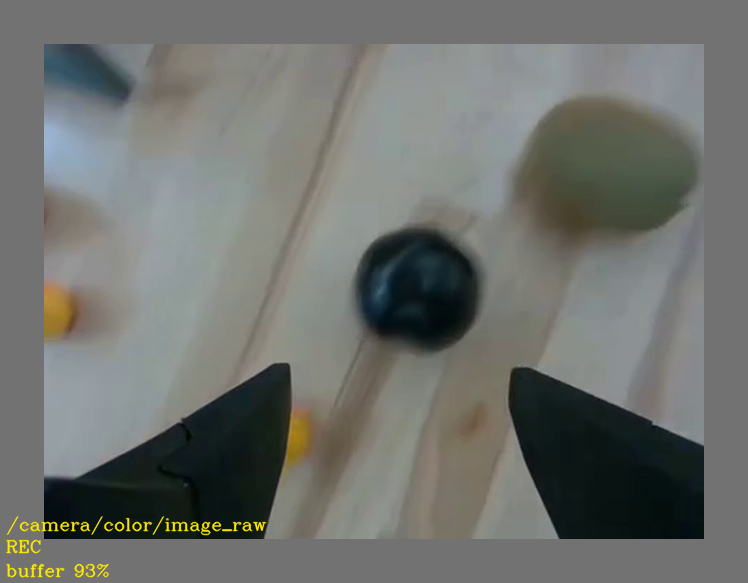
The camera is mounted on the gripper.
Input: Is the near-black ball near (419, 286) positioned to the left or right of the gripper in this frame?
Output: right
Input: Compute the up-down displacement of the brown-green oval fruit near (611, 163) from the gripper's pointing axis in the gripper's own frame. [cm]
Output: 4.5 up
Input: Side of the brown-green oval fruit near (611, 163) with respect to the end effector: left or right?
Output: right
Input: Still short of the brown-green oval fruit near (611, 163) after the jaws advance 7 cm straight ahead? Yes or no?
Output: yes
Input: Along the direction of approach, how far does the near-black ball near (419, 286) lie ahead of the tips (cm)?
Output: 8.7
